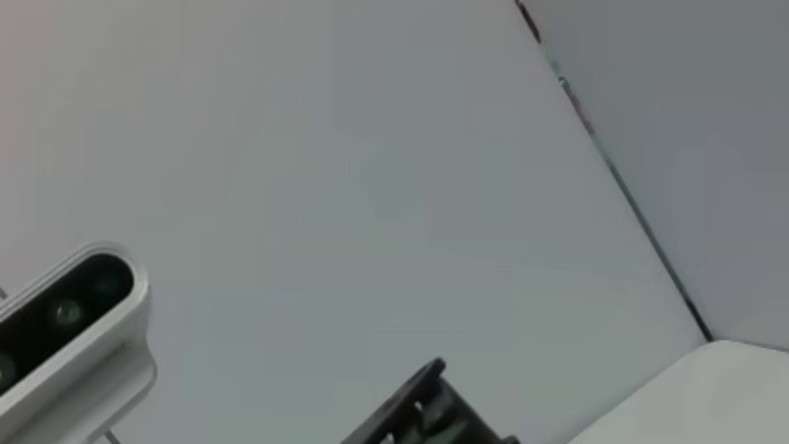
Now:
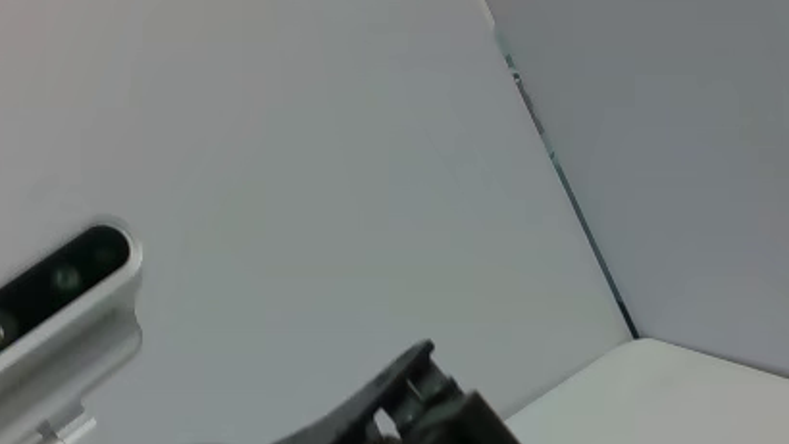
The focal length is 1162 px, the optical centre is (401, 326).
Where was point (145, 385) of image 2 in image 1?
[204, 423]
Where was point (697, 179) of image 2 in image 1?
[760, 168]
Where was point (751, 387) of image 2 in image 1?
out of view
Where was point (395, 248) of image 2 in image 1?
[450, 266]
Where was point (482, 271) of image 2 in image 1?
[541, 283]
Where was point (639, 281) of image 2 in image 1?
[708, 281]
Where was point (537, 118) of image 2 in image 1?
[588, 120]
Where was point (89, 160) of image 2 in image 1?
[132, 199]
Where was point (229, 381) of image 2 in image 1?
[289, 414]
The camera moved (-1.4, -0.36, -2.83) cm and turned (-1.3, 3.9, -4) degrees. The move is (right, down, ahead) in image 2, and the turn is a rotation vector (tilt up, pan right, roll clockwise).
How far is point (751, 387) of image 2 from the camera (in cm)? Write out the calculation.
In image 1: out of view, so can't triangulate
Estimated depth ≈ 78.3 cm
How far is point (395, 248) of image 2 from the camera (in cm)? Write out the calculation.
In image 1: (450, 266)
Lens distortion: small
Corrected for the turn = (450, 266) rotated by (1.3, -3.9, 4) degrees = (376, 240)
Disparity in x = 376 - 395 = -19 px
Pixels from centre = 376 - 401 = -25 px
Depth = (focal length × move right - pixels from centre × move ahead) / disparity = (1162 × (-1.4) - (-25) × (-2.83)) / (-19) = (-1626.8 - 70.75) / (-19) = -1697.55 / (-19) = 89.3 cm
